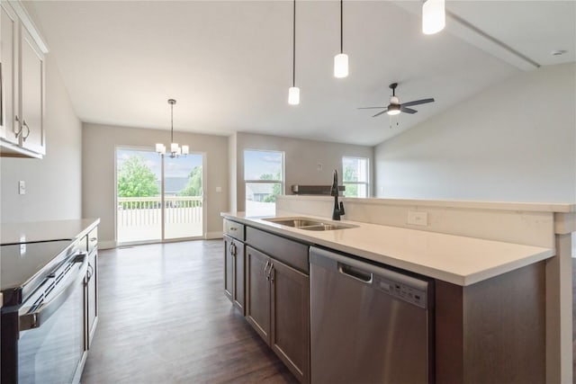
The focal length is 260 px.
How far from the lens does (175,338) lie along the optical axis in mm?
2076

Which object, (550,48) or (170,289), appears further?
(550,48)

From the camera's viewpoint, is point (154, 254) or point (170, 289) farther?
point (154, 254)

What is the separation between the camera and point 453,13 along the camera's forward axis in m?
3.23

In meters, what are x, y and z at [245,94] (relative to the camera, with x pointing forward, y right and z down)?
(4.51, -0.74, -1.68)

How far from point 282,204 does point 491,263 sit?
2330 millimetres

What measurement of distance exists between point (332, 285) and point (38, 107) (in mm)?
2293

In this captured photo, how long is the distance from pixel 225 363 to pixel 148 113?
4.55m

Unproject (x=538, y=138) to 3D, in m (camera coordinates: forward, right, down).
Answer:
(4.96, 4.76, -1.02)

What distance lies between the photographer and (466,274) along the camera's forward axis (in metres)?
0.76

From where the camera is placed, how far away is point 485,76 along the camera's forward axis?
5098 mm

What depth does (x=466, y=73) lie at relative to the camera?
4809mm

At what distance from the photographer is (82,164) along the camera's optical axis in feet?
16.3

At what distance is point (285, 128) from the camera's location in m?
6.10

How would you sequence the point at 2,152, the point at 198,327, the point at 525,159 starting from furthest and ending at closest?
the point at 525,159 > the point at 198,327 > the point at 2,152

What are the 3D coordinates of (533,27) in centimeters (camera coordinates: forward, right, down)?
(357, 335, -225)

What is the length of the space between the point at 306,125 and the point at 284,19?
312 centimetres

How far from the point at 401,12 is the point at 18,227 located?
14.3 ft

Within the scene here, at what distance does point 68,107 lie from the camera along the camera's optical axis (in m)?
4.07

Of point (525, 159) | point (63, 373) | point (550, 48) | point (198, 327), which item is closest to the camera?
point (63, 373)

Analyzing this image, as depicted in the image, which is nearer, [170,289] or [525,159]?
[170,289]

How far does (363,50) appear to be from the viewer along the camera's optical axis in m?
3.74

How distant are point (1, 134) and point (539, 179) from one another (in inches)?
284
